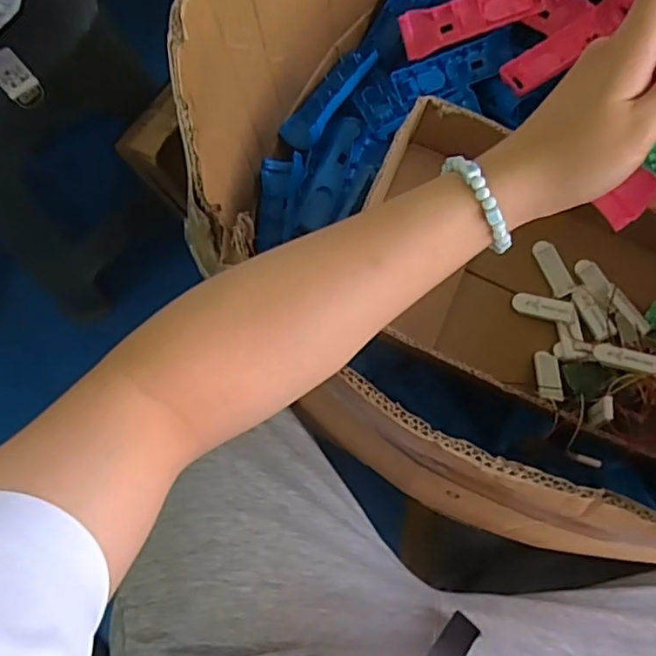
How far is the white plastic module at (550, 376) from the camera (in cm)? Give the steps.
Opposite edges: (543, 351), (552, 401)
Actual span ≈ 4.9 cm
Span in pixels = √((552 - 543)² + (401 - 351)²) = 51 px
Focal length ≈ 620 px
Depth = focal length · actual span / span in pixels = 620 · 4.9 / 51 = 59.6 cm
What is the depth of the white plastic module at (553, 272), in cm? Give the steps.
Opposite edges: (538, 241), (567, 296)
Actual span ≈ 6.3 cm
Span in pixels = √((567 - 538)² + (296 - 241)²) = 62 px
Depth = focal length · actual span / span in pixels = 620 · 6.3 / 62 = 63.0 cm
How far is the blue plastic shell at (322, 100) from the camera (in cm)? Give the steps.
Opposite edges: (374, 50), (288, 145)
Actual span ≈ 15.1 cm
Span in pixels = √((374 - 288)² + (145 - 50)²) = 128 px
Depth = focal length · actual span / span in pixels = 620 · 15.1 / 128 = 73.1 cm
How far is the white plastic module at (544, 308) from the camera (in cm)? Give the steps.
Opposite edges: (511, 302), (577, 315)
Actual span ≈ 6.6 cm
Span in pixels = √((577 - 511)² + (315 - 302)²) = 67 px
Depth = focal length · actual span / span in pixels = 620 · 6.6 / 67 = 61.1 cm
